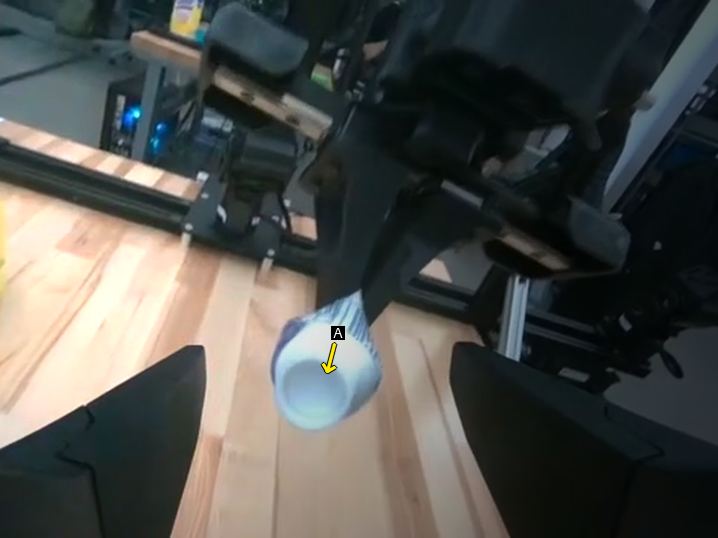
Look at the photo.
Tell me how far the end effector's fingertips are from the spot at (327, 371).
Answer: about 2.0 centimetres
